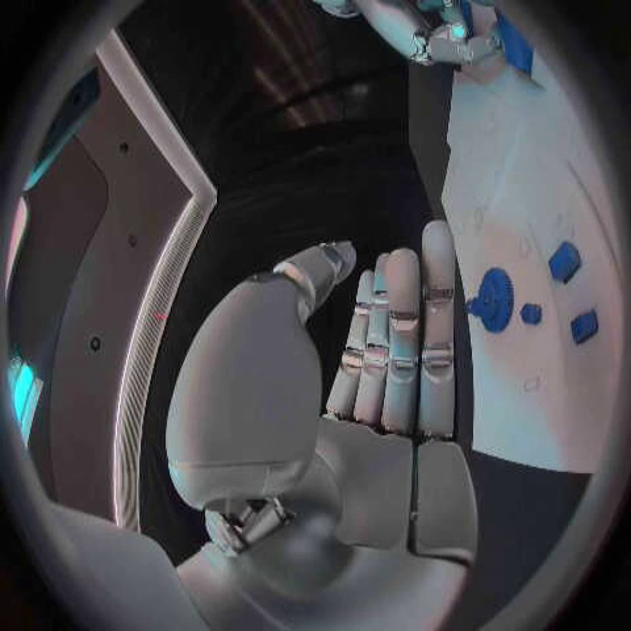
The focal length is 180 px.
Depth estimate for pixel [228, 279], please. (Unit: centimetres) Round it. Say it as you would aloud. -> one hundred two centimetres
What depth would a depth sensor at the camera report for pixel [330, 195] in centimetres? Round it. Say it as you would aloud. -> eighty-six centimetres
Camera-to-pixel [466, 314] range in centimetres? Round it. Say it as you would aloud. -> twenty-four centimetres
